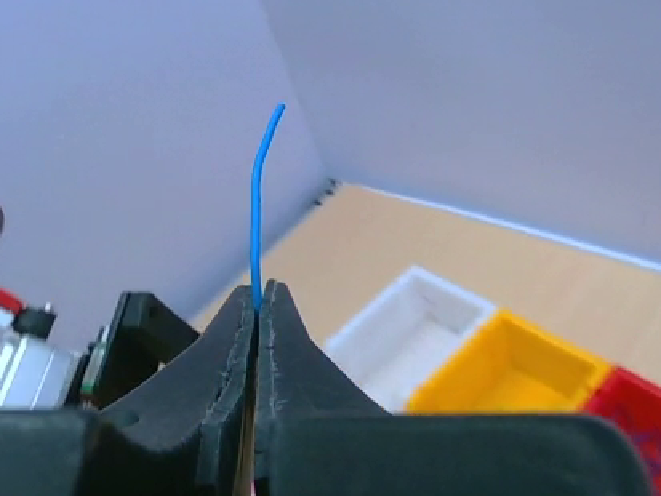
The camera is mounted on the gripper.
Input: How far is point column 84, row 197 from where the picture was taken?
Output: 0.776 meters
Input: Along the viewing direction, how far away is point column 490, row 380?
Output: 0.658 meters
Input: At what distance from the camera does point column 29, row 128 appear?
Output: 0.702 meters
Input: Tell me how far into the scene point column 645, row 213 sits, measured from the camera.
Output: 0.702 meters
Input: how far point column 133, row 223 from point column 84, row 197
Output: 0.081 meters
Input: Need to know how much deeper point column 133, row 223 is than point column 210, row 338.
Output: 0.728 meters
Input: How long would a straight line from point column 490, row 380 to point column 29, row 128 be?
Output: 0.579 meters
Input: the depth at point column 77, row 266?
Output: 0.798 meters
